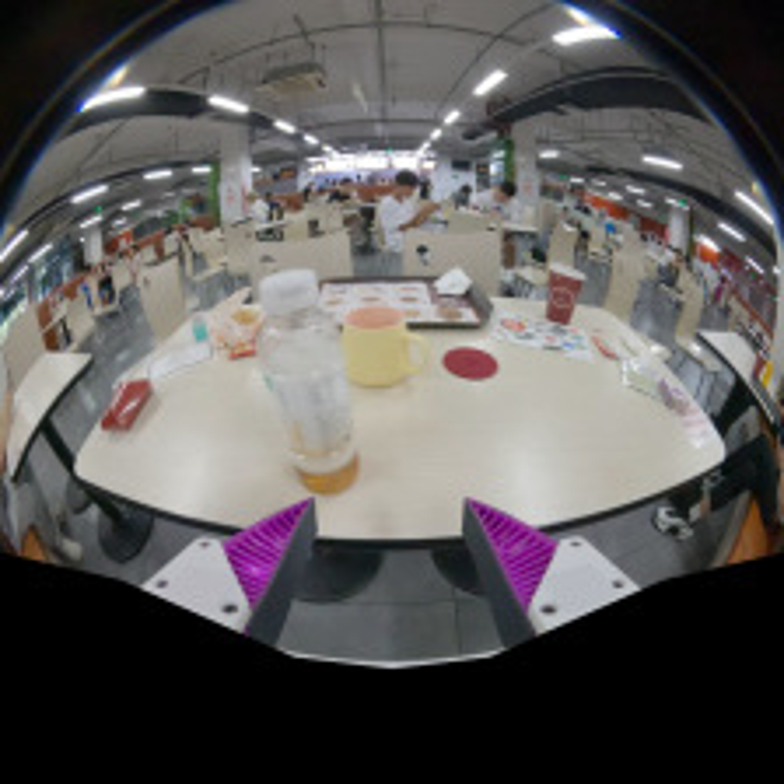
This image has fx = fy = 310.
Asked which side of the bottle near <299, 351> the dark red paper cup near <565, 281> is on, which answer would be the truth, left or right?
right
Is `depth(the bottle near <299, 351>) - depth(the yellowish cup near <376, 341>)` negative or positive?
negative
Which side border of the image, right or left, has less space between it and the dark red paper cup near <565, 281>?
right
